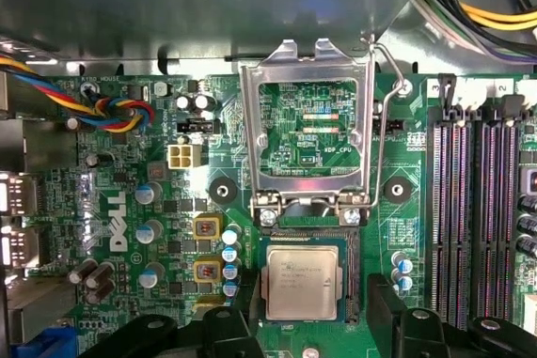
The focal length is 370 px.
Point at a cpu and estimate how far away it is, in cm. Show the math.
Position in the image: (302, 281)
Opposite edges: (267, 282), (342, 282)
Size in pixels = 342 - 267 = 75 px
Physical size ≈ 3.2 cm
Distance = focal length × physical size / size in pixels = 370 × 3.2 / 75 = 15.8 cm
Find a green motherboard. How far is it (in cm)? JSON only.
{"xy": [406, 216], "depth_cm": 16.1}
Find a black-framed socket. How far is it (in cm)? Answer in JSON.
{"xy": [351, 283], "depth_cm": 16.1}
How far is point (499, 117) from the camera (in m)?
0.142
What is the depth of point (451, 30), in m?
0.151
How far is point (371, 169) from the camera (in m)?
0.159
